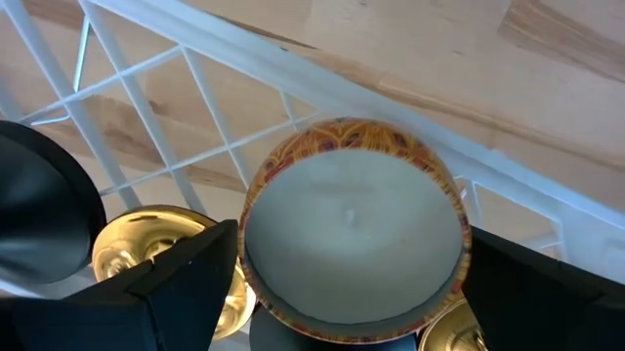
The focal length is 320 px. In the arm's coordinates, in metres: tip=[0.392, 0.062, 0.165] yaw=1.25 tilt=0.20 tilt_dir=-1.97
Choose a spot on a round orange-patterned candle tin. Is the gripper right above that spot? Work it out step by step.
Round orange-patterned candle tin: at (354, 233)
Spot straight below the gripper: (344, 233)
Error right in the picture ≈ 0.005 m
Error up in the picture ≈ 0.010 m
Picture right, in the arm's axes = (cos(yaw), sin(yaw)) = (cos(1.25), sin(1.25)) = (0.315, 0.949)
Picture up, in the arm's axes = (-sin(yaw), cos(yaw)) = (-0.949, 0.315)
Move = error right * picture right + error up * picture up = 0.005 * (0.315, 0.949) + 0.010 * (-0.949, 0.315) = (-0.008, 0.008) m
Target = tip + move = (0.392, 0.062) + (-0.008, 0.008) = (0.384, 0.070) m
Length of the move = sqrt((-0.008)^2 + 0.008^2) = 0.011 m
Lined up (within 0.02 m)? 0.011 < 0.02, so yes
